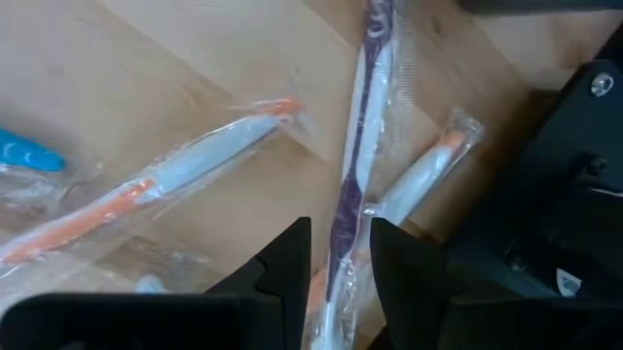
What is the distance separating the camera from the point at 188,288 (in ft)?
0.445

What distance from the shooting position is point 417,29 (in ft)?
0.429

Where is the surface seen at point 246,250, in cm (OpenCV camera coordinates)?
(-2.9, 3.3, 13.9)

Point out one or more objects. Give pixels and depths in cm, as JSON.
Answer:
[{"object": "wrapped purple toothbrush", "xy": [355, 146], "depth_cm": 13.5}]

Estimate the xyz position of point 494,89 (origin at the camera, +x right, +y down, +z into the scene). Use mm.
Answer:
(87, -41, 149)

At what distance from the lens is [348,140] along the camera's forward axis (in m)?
0.135

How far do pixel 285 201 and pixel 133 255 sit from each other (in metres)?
0.064

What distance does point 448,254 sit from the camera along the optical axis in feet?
0.501

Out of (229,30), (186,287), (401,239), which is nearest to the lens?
(401,239)

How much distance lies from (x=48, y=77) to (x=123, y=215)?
0.172ft

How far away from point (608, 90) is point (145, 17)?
0.619ft

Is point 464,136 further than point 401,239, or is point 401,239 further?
point 464,136

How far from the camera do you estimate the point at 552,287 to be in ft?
0.449

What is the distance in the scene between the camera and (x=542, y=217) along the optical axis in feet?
0.446

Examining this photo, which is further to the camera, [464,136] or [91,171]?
[464,136]

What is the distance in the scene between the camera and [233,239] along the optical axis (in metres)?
0.136

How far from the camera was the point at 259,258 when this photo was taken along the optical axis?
74 millimetres

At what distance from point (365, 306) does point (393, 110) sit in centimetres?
9.4
